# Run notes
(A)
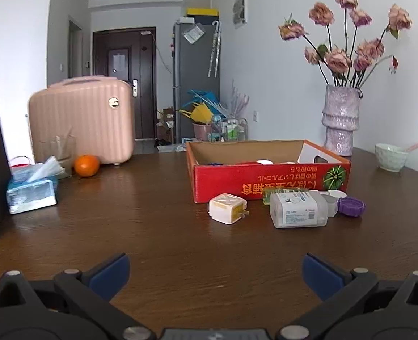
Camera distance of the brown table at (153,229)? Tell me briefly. Estimated at 386 mm.
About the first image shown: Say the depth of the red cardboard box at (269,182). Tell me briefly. It's about 478 mm away.
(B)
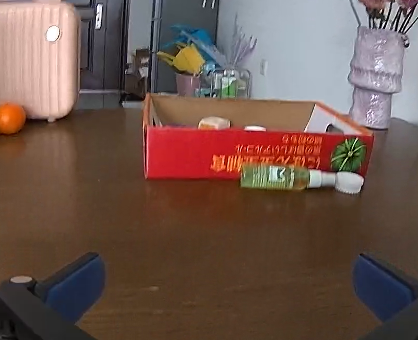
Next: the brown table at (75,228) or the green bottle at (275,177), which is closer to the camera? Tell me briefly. It looks like the brown table is nearer.
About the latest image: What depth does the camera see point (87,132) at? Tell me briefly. Roughly 658 mm.
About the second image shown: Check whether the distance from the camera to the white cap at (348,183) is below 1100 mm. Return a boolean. true
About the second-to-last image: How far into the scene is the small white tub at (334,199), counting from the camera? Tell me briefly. Around 428 mm.
